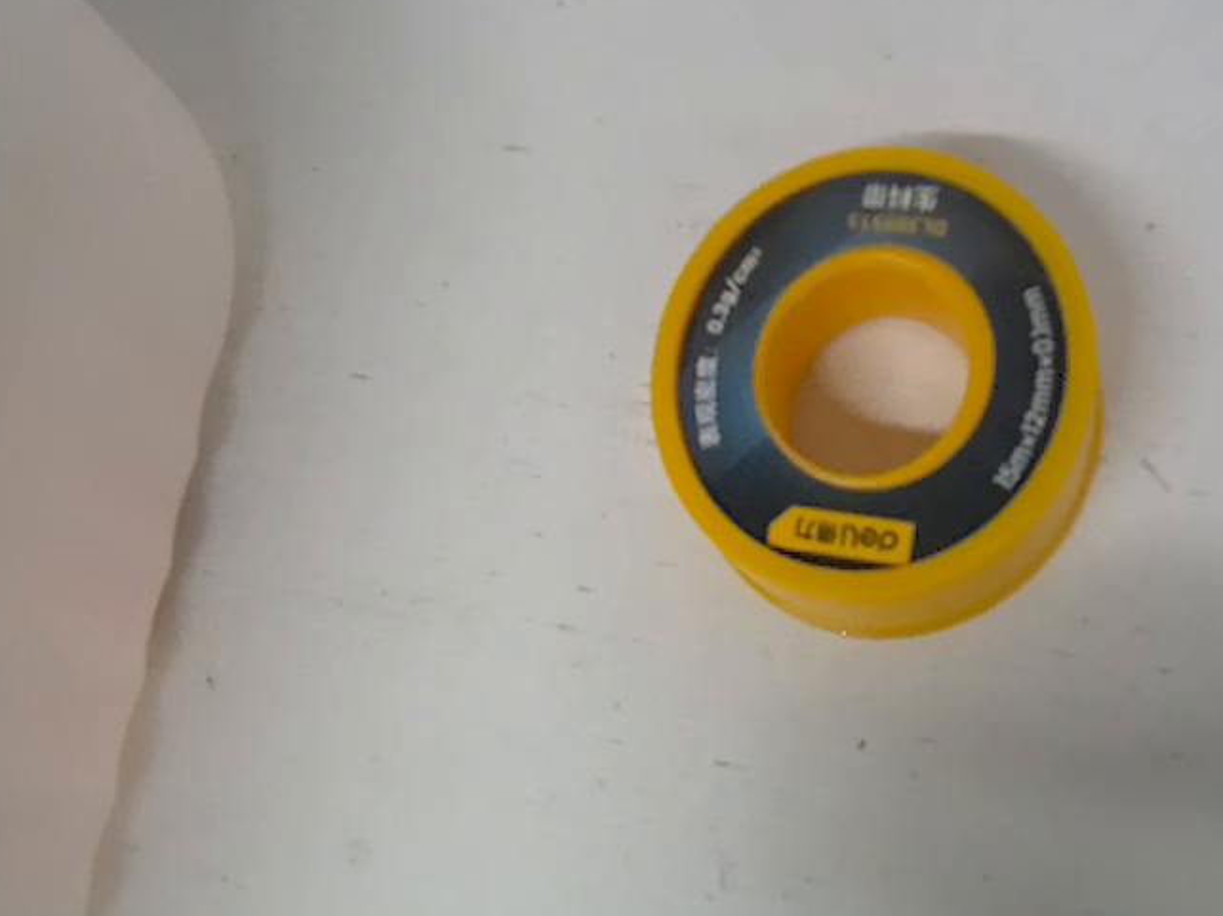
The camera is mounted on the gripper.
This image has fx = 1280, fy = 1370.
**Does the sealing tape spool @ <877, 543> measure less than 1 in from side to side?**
no

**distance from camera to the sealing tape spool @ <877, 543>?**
About 5.9 in from the camera.

